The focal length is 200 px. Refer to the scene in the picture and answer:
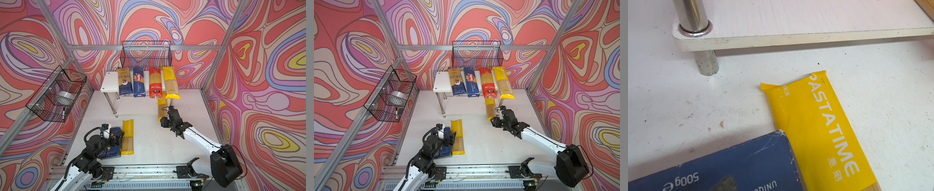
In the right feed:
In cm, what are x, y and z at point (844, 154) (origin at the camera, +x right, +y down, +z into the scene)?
(6.8, 5.9, 20.9)

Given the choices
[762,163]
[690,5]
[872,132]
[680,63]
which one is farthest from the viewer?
[680,63]

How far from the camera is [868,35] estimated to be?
0.881ft

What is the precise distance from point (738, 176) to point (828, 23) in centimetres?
20.2

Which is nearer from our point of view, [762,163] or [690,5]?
[762,163]

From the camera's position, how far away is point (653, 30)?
32.9 centimetres

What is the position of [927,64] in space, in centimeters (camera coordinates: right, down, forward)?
(27.9, -5.3, 32.3)

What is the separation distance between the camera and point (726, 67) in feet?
0.981

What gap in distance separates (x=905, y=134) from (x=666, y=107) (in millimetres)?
295

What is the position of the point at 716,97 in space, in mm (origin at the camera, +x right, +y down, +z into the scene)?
(-73, 0, 275)

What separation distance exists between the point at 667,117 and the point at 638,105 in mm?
34

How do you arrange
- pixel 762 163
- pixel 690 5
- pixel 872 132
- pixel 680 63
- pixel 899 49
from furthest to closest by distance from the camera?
pixel 899 49 → pixel 680 63 → pixel 872 132 → pixel 690 5 → pixel 762 163

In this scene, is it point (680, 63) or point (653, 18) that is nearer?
point (680, 63)

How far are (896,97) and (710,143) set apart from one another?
0.256 m

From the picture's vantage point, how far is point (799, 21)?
261 millimetres

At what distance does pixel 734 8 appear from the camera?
0.265 m

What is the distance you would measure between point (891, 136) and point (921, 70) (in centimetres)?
16.0

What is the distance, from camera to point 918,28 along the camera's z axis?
277mm

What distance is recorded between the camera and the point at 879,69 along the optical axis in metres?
0.309

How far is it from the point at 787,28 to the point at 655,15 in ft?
0.697

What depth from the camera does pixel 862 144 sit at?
240 mm

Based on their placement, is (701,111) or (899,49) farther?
(899,49)

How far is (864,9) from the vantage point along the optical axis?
11.42 inches
